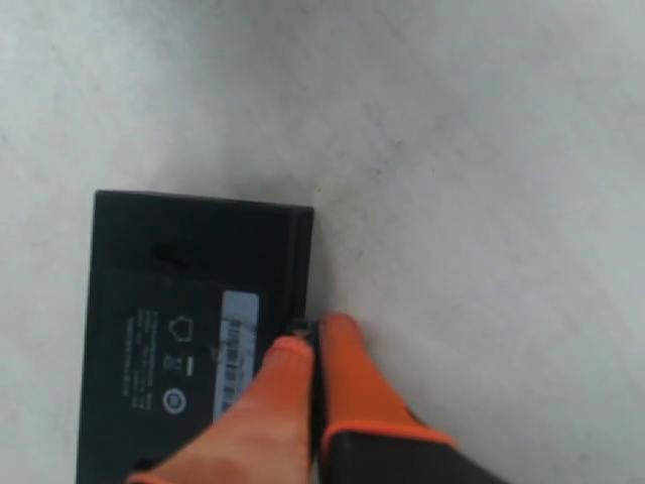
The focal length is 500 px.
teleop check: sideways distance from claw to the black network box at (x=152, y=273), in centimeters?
For the black network box: 3.7 centimeters left.
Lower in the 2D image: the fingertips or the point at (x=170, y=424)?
The point at (x=170, y=424) is lower in the 2D image.
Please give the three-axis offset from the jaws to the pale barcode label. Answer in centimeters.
Go 1.7 centimeters left, 1.0 centimeters up and 1.0 centimeters back.
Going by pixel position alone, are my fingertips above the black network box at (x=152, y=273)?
No.
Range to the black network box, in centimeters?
Depth: 11.2 centimeters.
